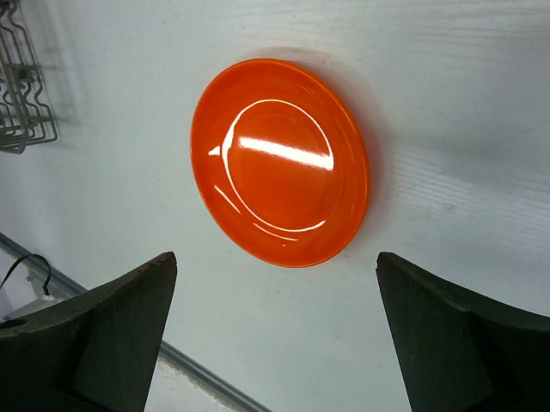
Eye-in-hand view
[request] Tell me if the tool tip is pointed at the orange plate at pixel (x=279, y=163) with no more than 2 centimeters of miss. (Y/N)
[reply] N
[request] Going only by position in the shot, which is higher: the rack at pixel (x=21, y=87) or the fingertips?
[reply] In the shot, the rack at pixel (x=21, y=87) appears higher than the fingertips.
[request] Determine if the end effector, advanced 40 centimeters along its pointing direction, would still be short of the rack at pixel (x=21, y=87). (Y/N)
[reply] N
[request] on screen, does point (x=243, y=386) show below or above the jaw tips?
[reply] Point (x=243, y=386) appears below the jaw tips in the camera image.
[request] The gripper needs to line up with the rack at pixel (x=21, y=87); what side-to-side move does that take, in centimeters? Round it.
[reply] Estimate: 31 centimeters left.
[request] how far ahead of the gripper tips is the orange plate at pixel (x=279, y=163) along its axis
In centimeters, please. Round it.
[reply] Roughly 11 centimeters.
